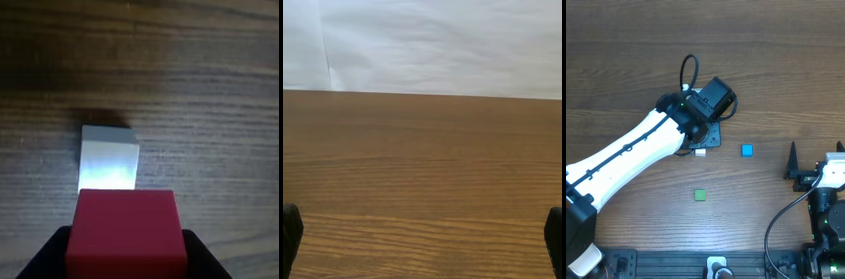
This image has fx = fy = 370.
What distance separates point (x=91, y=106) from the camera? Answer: 7.2 in
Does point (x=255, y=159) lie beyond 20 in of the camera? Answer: No
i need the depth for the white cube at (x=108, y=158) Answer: 6.6 in
